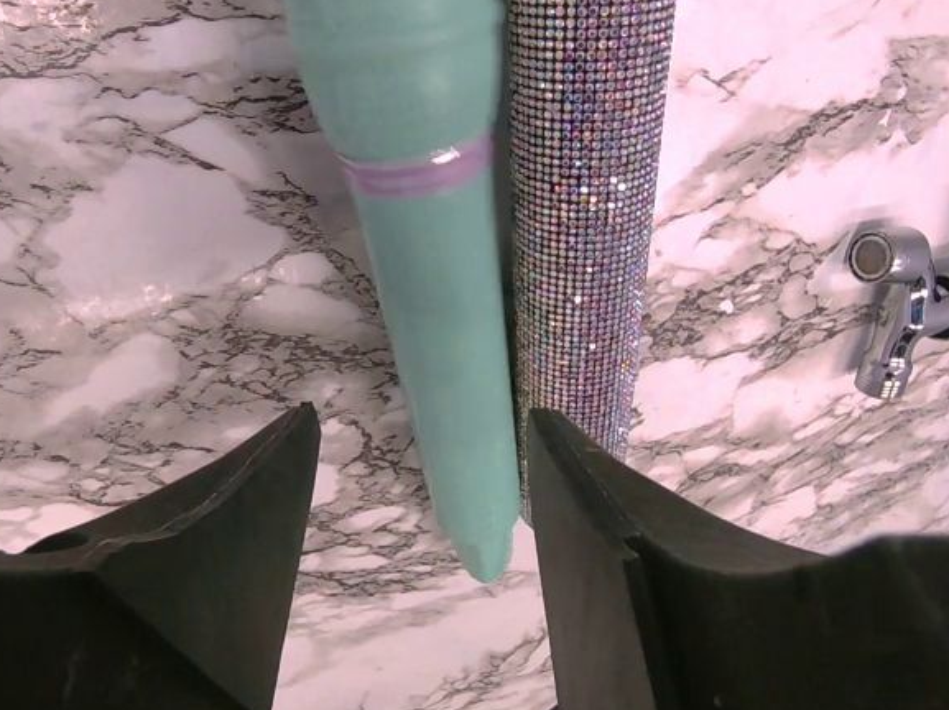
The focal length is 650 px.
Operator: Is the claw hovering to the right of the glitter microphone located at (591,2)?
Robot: no
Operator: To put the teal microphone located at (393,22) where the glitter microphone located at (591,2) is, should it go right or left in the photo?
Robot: right
